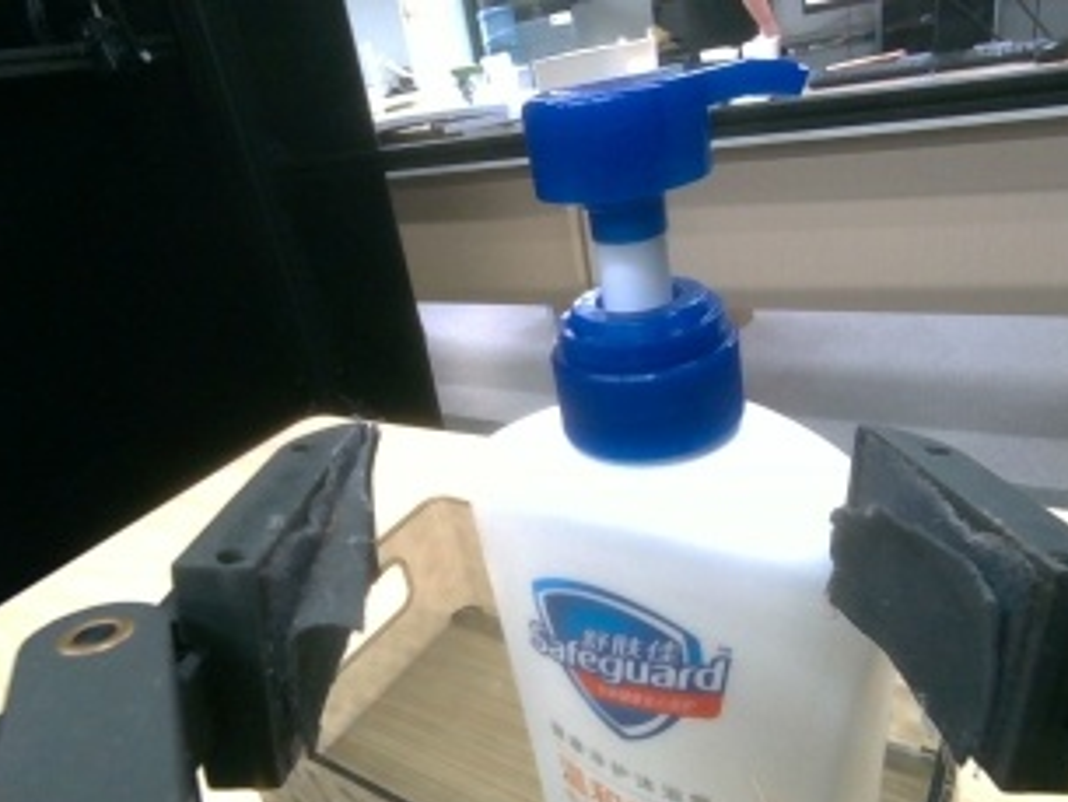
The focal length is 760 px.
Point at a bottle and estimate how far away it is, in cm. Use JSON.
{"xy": [705, 688], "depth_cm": 14.7}
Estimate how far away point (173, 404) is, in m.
1.477
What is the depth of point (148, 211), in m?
1.394
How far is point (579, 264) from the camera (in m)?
1.906
